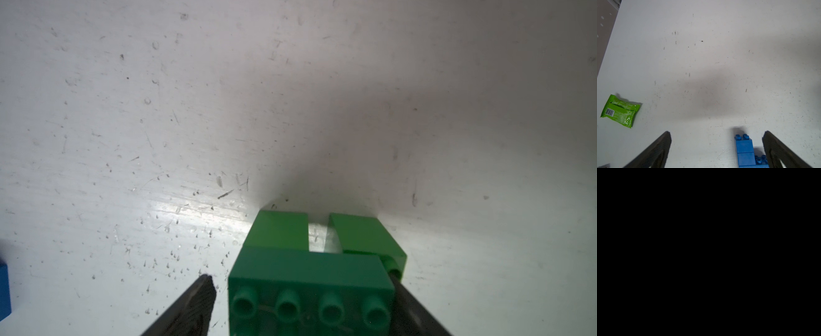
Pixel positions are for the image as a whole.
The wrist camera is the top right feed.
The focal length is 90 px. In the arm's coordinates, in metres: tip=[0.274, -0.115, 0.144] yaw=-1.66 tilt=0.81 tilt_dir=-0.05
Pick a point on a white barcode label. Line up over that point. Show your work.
White barcode label: at (609, 112)
Where the gripper would land: (718, 125)
Gap right in the picture ≈ -0.267 m
Gap up in the picture ≈ 0.029 m
Picture right, in the arm's axes = (cos(yaw), sin(yaw)) = (cos(-1.66), sin(-1.66)) = (-0.089, -0.996)
Picture up, in the arm's axes = (-sin(yaw), cos(yaw)) = (0.996, -0.089)
Move = gap right × picture right + gap up × picture up = -0.267 × (-0.089, -0.996) + 0.029 × (0.996, -0.089) = (0.053, 0.263) m
Goal = tip + move = (0.274, -0.115) + (0.053, 0.263) = (0.327, 0.148) m
Length of the move = √(0.053² + 0.263²) = 0.268 m
Lined up before the move (within 0.02 m)? 0.268 ≥ 0.02, so no
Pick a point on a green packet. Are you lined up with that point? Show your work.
Green packet: at (620, 111)
Where the gripper would land: (718, 125)
Gap right in the picture ≈ -0.241 m
Gap up in the picture ≈ 0.032 m
Picture right, in the arm's axes = (cos(yaw), sin(yaw)) = (cos(-1.66), sin(-1.66)) = (-0.089, -0.996)
Picture up, in the arm's axes = (-sin(yaw), cos(yaw)) = (0.996, -0.089)
Move = gap right × picture right + gap up × picture up = -0.241 × (-0.089, -0.996) + 0.032 × (0.996, -0.089) = (0.053, 0.237) m
Goal = tip + move = (0.274, -0.115) + (0.053, 0.237) = (0.327, 0.122) m
Length of the move = √(0.053² + 0.237²) = 0.243 m
Lined up (within 0.02 m)? 0.243 ≥ 0.02, so no
